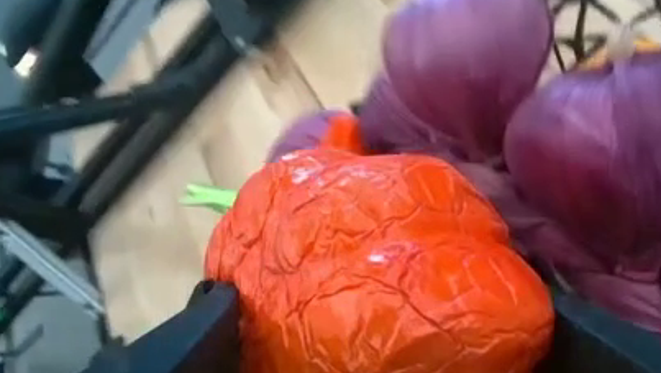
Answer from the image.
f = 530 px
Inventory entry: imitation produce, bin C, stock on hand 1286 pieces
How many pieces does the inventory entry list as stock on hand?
The entry lists 1286 pieces on hand.
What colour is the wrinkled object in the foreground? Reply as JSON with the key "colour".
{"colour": "red-orange"}
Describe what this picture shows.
A close-up shows a shiny, wrinkled red-orange object like a pepper between dark gripper fingers, with purple onion-like bulbs beside it and a pale wooden surface behind.
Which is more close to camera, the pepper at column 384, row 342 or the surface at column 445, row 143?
The pepper at column 384, row 342
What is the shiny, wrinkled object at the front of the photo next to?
The wrinkled object is next to some purple, onion-like bulbs.
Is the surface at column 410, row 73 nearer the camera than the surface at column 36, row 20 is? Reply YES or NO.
YES
